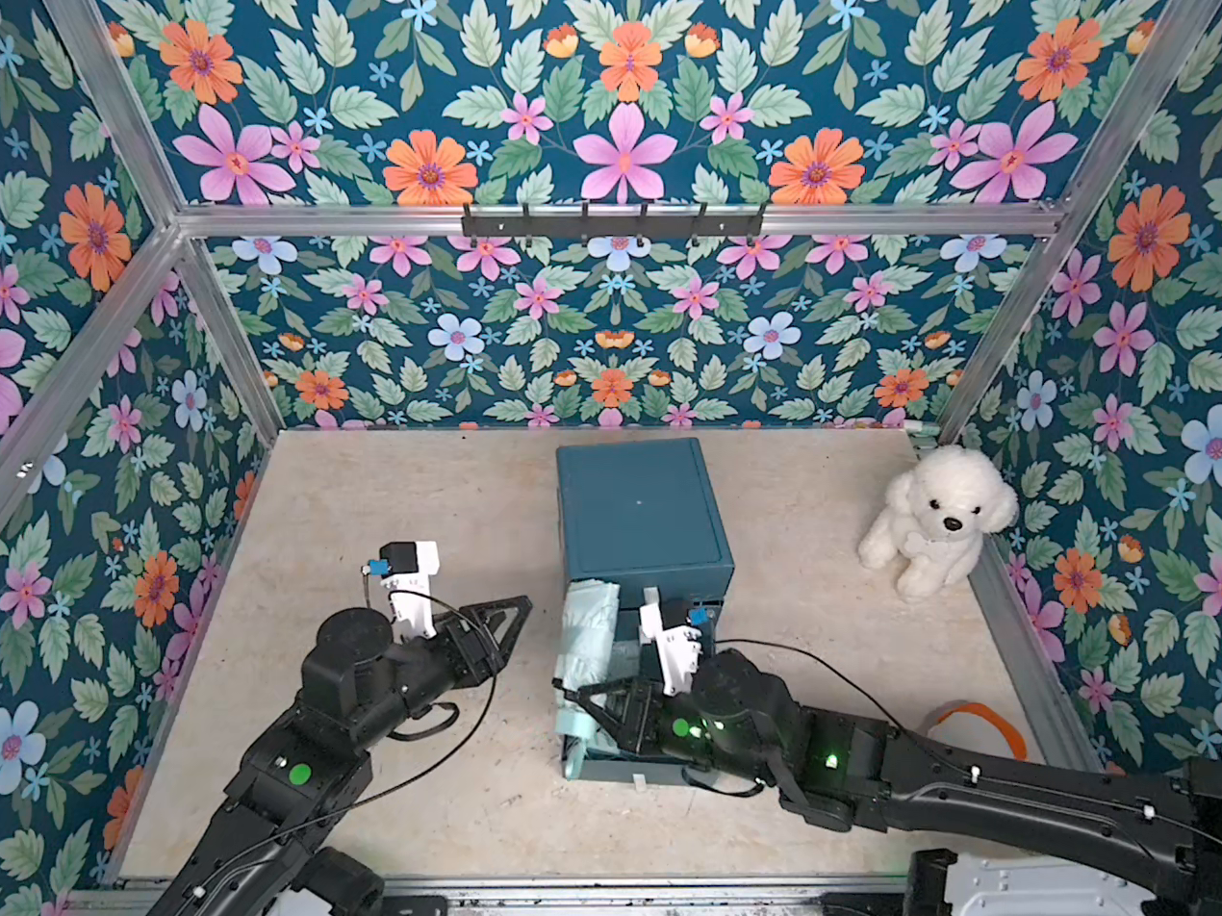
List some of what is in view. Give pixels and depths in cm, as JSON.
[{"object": "white plush dog toy", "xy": [939, 515], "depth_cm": 90.6}]
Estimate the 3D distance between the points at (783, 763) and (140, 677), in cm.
81.5
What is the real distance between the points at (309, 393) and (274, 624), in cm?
41.4
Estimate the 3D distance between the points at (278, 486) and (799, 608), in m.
0.843
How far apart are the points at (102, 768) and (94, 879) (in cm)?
12.4
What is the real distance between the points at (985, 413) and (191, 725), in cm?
127.4
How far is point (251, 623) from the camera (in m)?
0.991
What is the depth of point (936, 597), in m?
1.008
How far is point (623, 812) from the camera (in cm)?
83.5
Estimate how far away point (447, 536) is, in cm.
112.2
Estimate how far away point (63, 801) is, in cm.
77.9
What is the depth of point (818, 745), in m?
0.566
